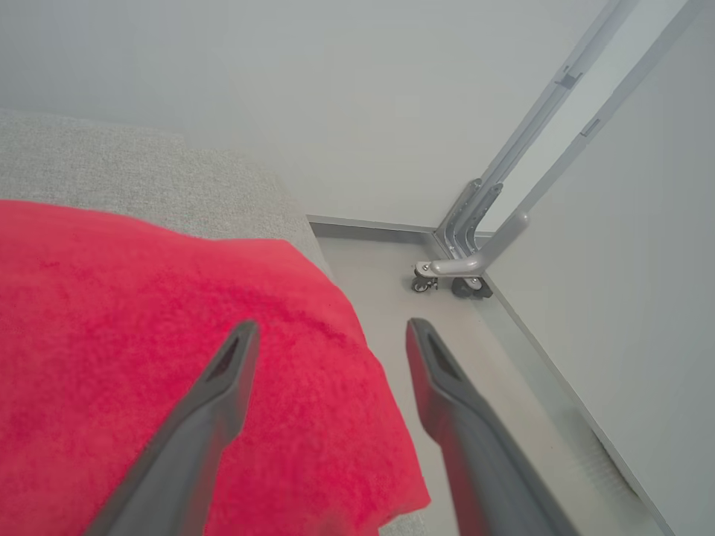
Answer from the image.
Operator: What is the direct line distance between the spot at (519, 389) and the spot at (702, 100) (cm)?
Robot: 53.9cm
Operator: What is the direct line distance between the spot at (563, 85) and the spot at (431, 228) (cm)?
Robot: 38.5cm
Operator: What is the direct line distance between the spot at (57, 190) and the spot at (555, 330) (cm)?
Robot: 76.5cm
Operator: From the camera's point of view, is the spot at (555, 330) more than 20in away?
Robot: yes
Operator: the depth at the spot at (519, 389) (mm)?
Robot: 743mm
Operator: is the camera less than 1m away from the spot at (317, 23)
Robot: yes
